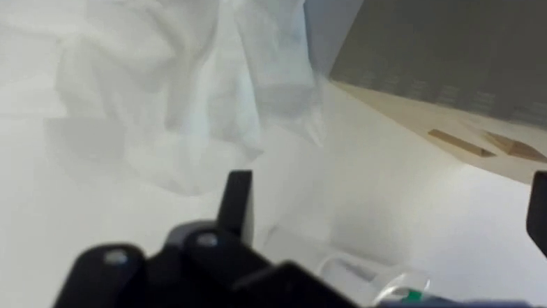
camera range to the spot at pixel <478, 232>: 14.7 inches
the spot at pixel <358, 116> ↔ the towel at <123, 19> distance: 5.6 inches
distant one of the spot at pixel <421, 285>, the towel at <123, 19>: the spot at pixel <421, 285>
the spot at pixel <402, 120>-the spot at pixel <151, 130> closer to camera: the spot at pixel <151, 130>
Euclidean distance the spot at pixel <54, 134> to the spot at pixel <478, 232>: 11.6 inches
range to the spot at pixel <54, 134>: 8.9 inches
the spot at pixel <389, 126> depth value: 12.2 inches
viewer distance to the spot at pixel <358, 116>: 11.7 inches
